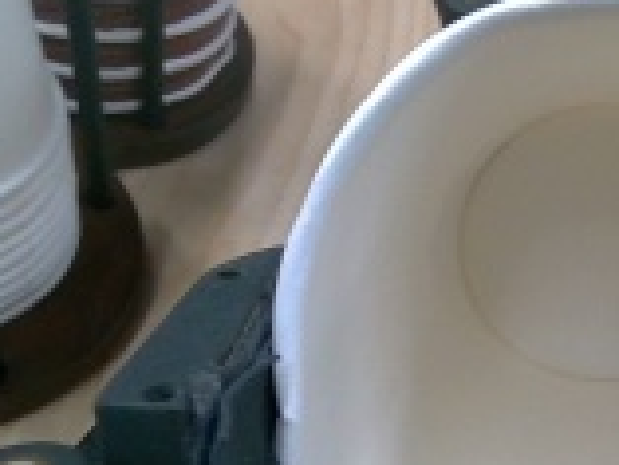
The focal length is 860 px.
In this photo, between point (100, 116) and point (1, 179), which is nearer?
point (1, 179)

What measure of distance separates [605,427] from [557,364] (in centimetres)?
1.9

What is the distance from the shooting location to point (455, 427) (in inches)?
4.29

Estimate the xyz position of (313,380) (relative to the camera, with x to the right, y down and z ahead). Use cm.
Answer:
(0.1, 1.5, 8.6)

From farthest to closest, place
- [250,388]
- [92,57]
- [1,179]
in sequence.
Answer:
[92,57], [1,179], [250,388]

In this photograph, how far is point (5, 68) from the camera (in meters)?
0.200

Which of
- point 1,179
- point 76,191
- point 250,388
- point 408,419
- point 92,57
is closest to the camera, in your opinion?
point 250,388

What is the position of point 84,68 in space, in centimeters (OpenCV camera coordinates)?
(-5.4, -4.0, 23.2)

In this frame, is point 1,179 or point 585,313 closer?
point 585,313

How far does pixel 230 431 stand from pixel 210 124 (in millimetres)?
237

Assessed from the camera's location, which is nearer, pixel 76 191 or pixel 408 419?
pixel 408 419

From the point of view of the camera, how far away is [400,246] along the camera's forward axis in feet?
0.333

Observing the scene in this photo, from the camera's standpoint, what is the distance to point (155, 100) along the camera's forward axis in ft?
0.943

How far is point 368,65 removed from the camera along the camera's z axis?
1.153 ft

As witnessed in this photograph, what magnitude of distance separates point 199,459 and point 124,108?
23.1cm

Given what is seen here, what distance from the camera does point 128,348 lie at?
0.252 m

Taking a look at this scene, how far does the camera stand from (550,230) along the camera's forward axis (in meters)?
0.123

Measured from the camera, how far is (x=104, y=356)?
0.814ft

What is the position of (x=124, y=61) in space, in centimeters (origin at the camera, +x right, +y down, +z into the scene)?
(-5.3, -5.1, 27.7)

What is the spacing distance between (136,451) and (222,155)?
24.0 cm

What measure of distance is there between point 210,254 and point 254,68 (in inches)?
3.68

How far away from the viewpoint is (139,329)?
10.09 inches

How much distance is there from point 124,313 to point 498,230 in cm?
14.7
